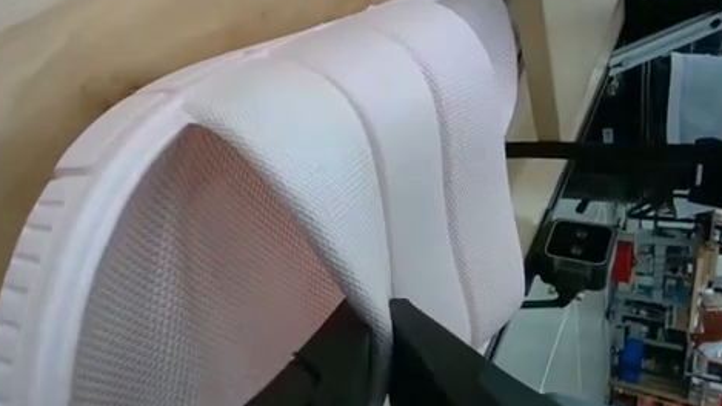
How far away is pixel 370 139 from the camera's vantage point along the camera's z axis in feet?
0.33

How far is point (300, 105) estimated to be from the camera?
0.296 ft

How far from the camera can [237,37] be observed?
14.1 centimetres

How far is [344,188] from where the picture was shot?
89mm

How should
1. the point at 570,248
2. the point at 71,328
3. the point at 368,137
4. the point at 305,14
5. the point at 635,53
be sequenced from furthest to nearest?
1. the point at 635,53
2. the point at 570,248
3. the point at 305,14
4. the point at 368,137
5. the point at 71,328

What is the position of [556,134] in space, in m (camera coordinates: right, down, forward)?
(0.097, -0.034, 0.258)

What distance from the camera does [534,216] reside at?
384 millimetres

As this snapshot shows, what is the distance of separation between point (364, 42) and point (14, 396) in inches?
3.60

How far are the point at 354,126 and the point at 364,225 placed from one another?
0.02 metres

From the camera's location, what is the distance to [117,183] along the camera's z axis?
7.6 centimetres

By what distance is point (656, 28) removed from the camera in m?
0.67

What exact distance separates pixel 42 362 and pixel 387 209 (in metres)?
0.07

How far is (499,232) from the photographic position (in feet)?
0.47

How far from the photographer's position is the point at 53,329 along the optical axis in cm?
6.7

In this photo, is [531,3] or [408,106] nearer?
[408,106]

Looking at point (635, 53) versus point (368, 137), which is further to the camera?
point (635, 53)

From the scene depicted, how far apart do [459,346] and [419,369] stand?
0.035 ft

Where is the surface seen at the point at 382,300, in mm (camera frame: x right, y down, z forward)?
(4, 18, 90)

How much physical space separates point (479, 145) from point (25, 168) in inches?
4.17

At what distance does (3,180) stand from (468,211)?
4.17 inches

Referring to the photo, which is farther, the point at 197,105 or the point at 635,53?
the point at 635,53

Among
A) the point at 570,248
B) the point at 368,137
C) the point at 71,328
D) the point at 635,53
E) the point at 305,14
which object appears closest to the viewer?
the point at 71,328

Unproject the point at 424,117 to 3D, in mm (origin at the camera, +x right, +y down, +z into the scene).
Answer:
(14, -19, 115)
